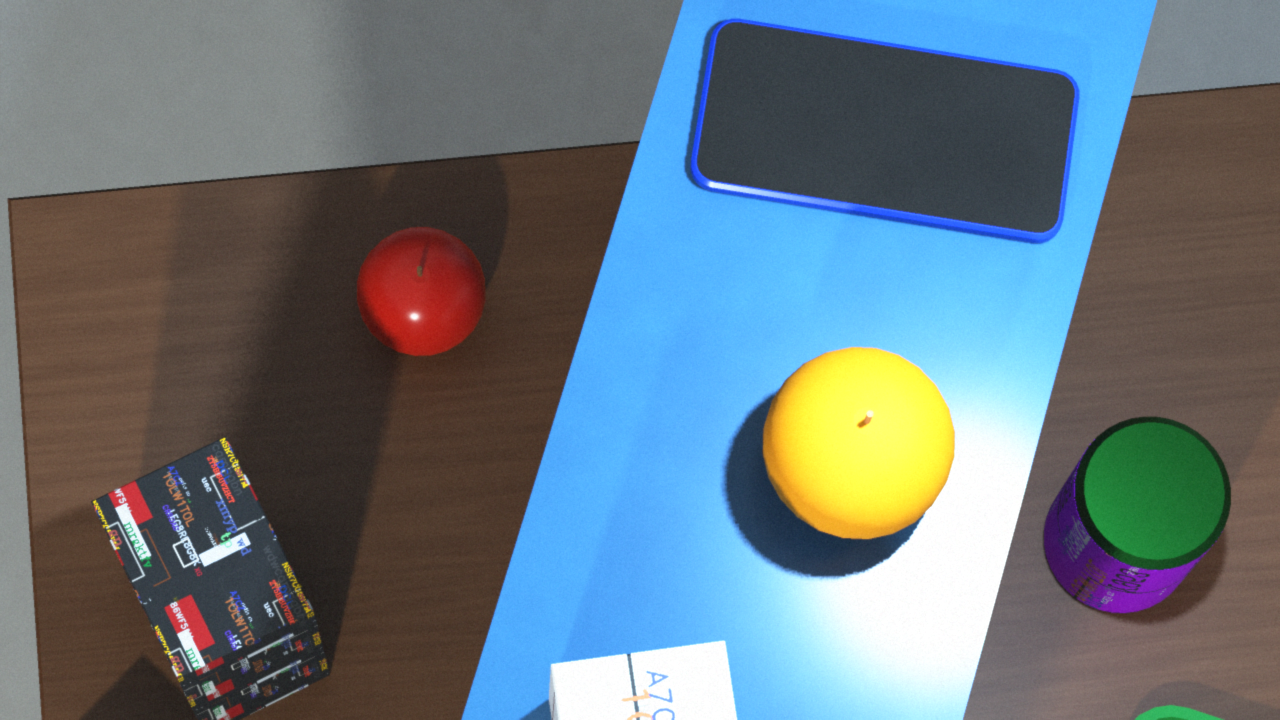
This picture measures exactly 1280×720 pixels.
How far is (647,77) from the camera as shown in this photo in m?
2.81

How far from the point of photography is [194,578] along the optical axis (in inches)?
64.00

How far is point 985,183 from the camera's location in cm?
141.3

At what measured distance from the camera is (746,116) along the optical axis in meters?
1.42

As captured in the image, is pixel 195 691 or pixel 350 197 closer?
pixel 195 691

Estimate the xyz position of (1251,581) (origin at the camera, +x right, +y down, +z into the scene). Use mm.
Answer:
(303, 110, 1805)

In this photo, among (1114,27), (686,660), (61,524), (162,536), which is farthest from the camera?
(61,524)

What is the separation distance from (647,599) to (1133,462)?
40.5 centimetres

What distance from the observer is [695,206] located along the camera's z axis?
55.70 inches

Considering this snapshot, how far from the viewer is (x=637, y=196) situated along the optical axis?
1415 mm

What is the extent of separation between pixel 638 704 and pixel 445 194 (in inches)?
23.52

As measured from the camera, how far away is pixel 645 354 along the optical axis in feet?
4.59

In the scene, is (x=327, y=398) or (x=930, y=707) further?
(x=327, y=398)

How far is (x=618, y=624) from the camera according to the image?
137.0 cm

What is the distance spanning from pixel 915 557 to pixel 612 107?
1452 mm

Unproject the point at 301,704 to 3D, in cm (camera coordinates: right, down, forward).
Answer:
(-16.5, 16.8, 177.2)

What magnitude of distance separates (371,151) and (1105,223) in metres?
1.04
